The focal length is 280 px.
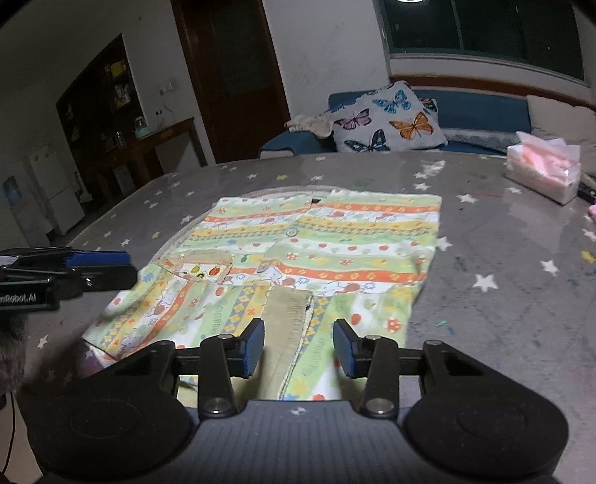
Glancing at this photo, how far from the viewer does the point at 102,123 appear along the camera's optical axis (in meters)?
2.747

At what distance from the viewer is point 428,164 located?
0.429 m

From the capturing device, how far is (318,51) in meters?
1.539

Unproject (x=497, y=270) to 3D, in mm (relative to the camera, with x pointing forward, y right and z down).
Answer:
(206, 182, 12)

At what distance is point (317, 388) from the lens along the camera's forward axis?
0.522 ft

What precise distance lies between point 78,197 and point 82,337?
177.84 inches

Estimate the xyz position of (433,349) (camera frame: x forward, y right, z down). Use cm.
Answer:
(8.1, 4.5, 3.1)

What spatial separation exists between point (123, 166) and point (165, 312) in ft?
14.466

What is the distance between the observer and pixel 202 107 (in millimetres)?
2121

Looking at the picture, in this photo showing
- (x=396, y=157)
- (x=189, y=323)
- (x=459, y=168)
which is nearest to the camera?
(x=189, y=323)

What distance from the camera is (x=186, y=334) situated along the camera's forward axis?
0.687ft

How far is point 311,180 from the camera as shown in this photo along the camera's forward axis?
0.453m

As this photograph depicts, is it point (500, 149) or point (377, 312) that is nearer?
point (377, 312)

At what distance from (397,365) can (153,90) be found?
9.969 feet

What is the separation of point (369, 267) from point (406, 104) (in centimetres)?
145.5

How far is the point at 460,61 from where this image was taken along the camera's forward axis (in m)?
1.509

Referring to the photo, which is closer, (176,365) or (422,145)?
(176,365)

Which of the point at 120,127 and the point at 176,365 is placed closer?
the point at 176,365

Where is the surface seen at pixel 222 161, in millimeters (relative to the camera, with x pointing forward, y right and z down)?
(2459, -720, -910)

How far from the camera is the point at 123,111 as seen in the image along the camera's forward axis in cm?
248.3

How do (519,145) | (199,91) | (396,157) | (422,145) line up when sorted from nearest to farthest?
(519,145) → (396,157) → (422,145) → (199,91)

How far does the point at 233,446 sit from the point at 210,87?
8.727 feet

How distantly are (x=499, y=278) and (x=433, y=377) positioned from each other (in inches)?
7.67
